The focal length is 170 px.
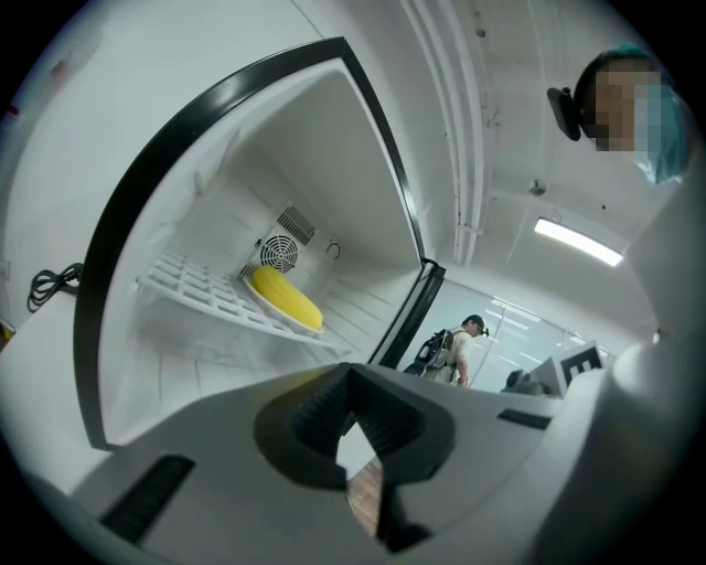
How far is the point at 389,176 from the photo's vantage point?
0.587ft

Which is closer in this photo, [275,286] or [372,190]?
[372,190]

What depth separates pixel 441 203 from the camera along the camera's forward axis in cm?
195.6

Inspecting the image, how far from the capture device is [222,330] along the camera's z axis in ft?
0.907

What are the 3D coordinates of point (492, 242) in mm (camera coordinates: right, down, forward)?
(2439, -713, 2344)

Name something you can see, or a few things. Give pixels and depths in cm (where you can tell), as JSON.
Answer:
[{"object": "corn", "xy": [285, 297], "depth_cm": 23.9}, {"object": "person", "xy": [455, 351]}]

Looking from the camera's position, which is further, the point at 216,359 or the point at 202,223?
the point at 216,359

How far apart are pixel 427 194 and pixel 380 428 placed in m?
2.053

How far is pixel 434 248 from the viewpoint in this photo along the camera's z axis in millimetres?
2479

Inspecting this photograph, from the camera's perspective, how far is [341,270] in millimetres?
451

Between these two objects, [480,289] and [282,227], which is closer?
[282,227]

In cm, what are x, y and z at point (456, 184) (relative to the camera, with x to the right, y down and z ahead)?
(114.4, -108.7, 149.9)

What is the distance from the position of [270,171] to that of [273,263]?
17.2cm

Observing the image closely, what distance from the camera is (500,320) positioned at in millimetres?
2164

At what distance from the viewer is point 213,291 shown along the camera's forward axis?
0.153 metres

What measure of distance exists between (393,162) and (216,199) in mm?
264

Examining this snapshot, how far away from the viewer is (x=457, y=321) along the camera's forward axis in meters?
2.483

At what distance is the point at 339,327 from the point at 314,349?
83mm
